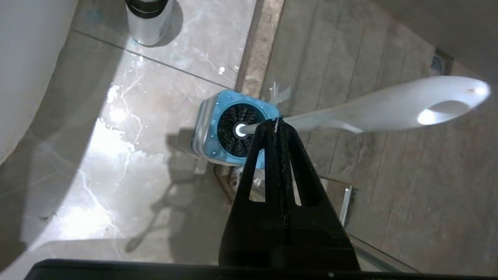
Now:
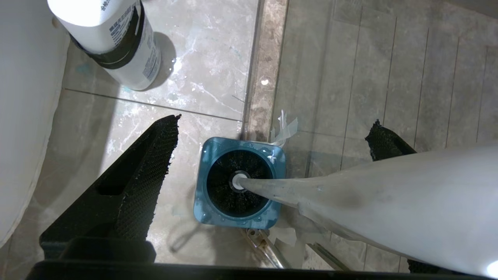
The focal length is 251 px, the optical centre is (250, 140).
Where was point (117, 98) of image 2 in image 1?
[124, 49]
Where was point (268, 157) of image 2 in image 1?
[266, 112]
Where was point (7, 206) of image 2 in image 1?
[5, 132]
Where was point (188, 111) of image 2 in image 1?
[188, 73]
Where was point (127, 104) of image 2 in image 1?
[133, 56]
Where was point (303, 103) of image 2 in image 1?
[286, 83]
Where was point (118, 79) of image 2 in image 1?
[133, 31]
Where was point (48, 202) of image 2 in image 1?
[44, 135]
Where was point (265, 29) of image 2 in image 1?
[265, 14]
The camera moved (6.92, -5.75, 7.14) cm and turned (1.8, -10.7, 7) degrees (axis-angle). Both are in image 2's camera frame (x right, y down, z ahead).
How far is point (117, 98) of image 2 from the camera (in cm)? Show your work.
Match in image 1: (124, 49)
Lens distortion: small
Without the rotation = (124, 49) rotated by (-1.8, 10.7, -7) degrees = (170, 76)
Disparity in x = 170 - 117 = 53 px
Pixels from centre = 170 - 250 = -80 px
Depth = (focal length * move right - pixels from centre * move ahead) / disparity = (251 * 6.92 - (-80) * 7.14) / 53 = (1736.92 - (-571.2)) / 53 = 2308.12 / 53 = 43.5 cm
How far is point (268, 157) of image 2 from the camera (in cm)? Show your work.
Match in image 1: (266, 112)
Lens distortion: small
Without the rotation = (266, 112) rotated by (-1.8, 10.7, -7) degrees = (311, 115)
Disparity in x = 311 - 268 = 43 px
Pixels from centre = 311 - 250 = 61 px
Depth = (focal length * move right - pixels from centre * move ahead) / disparity = (251 * 6.92 - 61 * 7.14) / 43 = (1736.92 - 435.54) / 43 = 1301.38 / 43 = 30.3 cm
